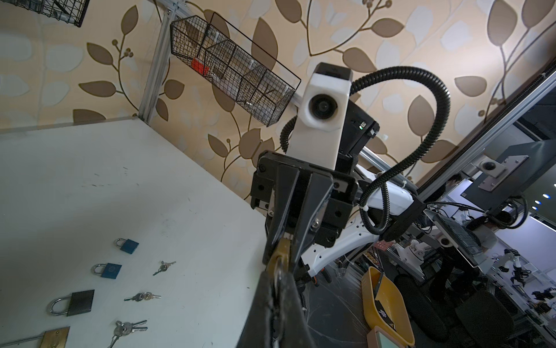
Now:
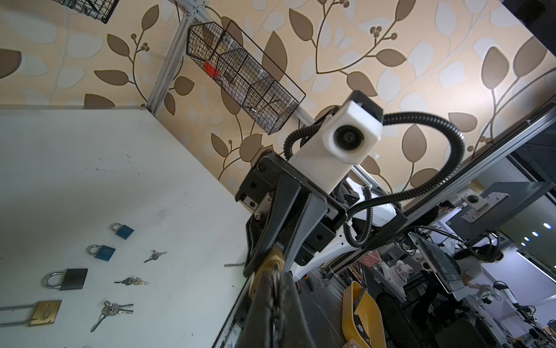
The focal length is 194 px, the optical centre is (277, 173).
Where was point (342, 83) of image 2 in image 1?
[338, 62]
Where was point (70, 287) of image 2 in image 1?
[78, 311]
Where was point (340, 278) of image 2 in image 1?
[356, 266]
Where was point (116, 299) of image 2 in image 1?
[128, 317]
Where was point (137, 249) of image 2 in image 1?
[144, 262]
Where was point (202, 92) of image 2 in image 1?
[194, 94]
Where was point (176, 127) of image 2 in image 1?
[171, 133]
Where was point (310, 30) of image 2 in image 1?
[299, 10]
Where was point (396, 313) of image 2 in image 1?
[415, 292]
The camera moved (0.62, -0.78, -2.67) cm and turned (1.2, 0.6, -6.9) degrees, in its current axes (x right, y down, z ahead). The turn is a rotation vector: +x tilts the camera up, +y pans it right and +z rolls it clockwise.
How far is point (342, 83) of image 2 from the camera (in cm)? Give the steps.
Same point in image 1: (338, 62)
Lens distortion: small, but non-square pixels can throw off triangulation
Estimated depth ~ 64.7 cm
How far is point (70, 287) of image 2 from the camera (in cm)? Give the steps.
Same point in image 1: (78, 311)
Lens distortion: small, but non-square pixels can throw off triangulation
Estimated depth ~ 33.3 cm
